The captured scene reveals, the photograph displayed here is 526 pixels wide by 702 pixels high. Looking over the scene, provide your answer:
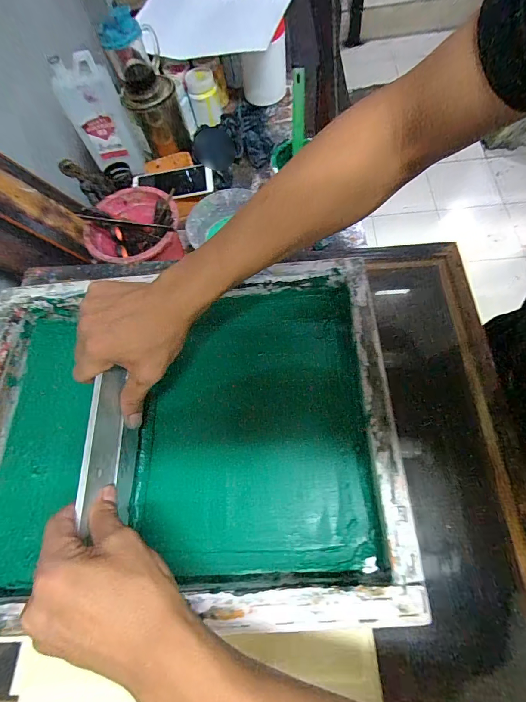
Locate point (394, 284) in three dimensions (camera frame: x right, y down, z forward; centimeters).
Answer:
(17.4, -8.9, 45.2)

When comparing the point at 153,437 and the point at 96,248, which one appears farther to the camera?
the point at 96,248

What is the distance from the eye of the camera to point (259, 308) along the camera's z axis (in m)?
0.424

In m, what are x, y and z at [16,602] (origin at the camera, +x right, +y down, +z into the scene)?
(-0.209, 0.213, 0.288)

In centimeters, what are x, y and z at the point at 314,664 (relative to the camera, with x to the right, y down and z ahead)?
(4.3, 26.2, 28.3)

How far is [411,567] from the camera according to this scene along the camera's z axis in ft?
0.900

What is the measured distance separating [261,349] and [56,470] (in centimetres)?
26.4

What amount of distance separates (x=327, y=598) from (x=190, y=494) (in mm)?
155

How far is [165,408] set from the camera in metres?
0.383

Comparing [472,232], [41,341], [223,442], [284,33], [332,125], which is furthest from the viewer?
[472,232]

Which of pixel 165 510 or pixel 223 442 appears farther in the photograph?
pixel 223 442

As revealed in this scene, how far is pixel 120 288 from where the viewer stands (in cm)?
30.7

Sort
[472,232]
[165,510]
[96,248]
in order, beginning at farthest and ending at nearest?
1. [472,232]
2. [96,248]
3. [165,510]

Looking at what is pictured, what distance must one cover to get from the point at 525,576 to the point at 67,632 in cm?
37.4

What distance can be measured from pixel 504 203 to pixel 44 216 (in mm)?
1844

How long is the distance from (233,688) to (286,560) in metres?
0.135

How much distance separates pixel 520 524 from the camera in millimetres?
324

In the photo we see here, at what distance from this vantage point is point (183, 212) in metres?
0.684

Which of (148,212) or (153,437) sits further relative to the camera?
(148,212)

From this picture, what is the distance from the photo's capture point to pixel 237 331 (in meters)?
0.421

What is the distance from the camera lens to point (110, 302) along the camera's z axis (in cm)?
29.7

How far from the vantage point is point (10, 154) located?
67.8cm

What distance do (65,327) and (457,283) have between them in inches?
19.82
